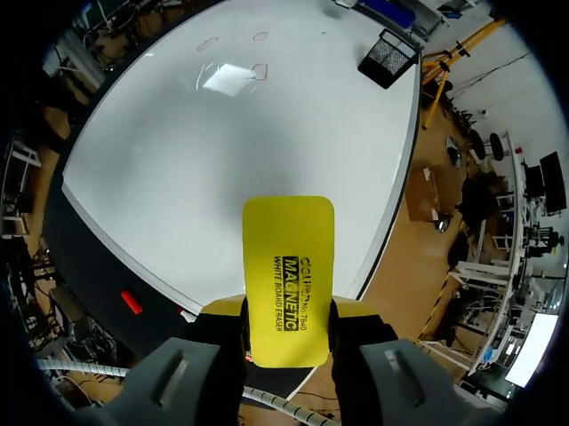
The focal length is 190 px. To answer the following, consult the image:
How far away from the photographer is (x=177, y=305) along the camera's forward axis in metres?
0.20

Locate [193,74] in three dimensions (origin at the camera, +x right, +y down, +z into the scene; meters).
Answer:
(-0.157, -0.233, 0.210)

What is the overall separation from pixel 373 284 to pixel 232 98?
125.4cm

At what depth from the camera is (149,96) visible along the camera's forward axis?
0.20m

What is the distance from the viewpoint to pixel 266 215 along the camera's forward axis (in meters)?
0.09

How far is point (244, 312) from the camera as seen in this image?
0.08m

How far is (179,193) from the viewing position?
20.3cm

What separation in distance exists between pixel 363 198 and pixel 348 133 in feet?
0.32

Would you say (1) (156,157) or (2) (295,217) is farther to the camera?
(1) (156,157)

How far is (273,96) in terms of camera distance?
22.9 centimetres

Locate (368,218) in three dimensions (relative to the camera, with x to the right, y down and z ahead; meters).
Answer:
(0.109, 0.002, 0.243)

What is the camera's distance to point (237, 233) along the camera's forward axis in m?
0.21

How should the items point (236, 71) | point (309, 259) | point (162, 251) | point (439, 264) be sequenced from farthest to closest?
point (439, 264)
point (236, 71)
point (162, 251)
point (309, 259)

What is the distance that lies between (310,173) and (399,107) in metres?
0.25

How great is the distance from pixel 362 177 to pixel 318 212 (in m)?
0.18

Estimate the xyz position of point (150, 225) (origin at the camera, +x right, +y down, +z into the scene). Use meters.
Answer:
(-0.179, 0.011, 0.194)

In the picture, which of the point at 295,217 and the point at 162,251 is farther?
the point at 162,251

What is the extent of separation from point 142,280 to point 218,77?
319 mm

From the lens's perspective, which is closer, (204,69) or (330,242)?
(330,242)

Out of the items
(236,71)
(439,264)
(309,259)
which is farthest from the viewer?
(439,264)

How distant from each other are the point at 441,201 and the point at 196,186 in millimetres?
1528

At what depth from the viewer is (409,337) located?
3.769 feet

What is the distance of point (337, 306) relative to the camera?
8.6 centimetres
